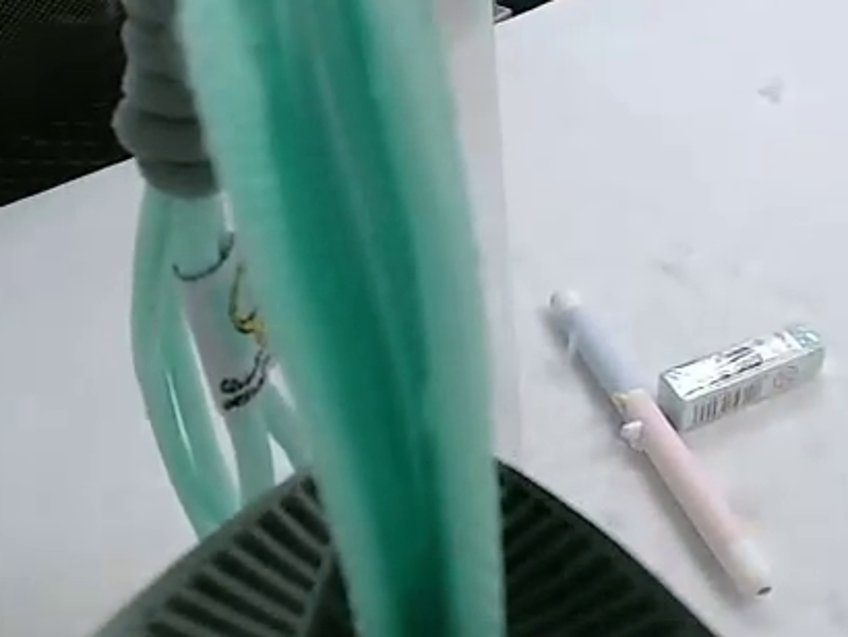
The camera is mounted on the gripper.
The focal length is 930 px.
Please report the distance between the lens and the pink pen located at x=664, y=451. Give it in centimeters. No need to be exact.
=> 31 cm
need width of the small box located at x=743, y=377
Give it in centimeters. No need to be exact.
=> 2 cm
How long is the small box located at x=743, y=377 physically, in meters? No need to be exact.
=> 0.06 m
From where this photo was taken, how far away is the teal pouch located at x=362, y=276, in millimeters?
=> 88 mm
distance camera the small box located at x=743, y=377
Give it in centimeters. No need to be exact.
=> 32 cm
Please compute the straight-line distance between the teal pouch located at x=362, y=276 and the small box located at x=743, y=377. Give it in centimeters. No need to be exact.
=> 26 cm
